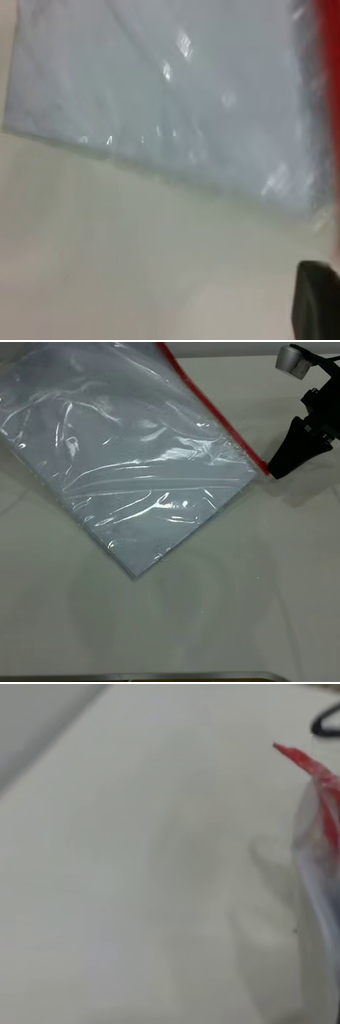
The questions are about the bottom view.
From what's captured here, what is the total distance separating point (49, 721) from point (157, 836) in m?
0.196

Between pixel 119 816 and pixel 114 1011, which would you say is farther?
pixel 119 816

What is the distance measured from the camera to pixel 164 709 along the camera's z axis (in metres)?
0.616

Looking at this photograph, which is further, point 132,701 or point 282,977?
point 132,701

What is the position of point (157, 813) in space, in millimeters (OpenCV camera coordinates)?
(-10, -31, 477)

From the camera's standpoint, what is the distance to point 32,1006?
1.065 ft

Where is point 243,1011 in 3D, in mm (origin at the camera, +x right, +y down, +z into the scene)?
(41, 89, 346)

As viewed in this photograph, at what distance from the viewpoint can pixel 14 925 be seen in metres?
0.367

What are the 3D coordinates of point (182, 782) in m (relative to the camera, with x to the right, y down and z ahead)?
(0.010, -0.061, 0.517)

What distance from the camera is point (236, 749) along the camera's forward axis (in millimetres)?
575

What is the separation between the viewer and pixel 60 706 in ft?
1.987

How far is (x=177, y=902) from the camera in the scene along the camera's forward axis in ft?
1.325

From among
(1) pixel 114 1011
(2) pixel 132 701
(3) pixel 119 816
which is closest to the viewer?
(1) pixel 114 1011

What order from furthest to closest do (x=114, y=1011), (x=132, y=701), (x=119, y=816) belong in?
(x=132, y=701), (x=119, y=816), (x=114, y=1011)

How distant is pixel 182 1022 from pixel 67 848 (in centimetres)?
15.8

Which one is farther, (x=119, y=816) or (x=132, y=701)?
(x=132, y=701)

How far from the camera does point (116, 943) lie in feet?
1.208

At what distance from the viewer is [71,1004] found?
1.080 ft

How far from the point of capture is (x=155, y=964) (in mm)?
360

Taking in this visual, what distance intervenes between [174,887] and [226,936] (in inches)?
2.04

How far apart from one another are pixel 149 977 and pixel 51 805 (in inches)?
6.99

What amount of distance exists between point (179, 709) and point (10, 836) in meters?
0.258

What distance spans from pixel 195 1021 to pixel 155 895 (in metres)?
0.100
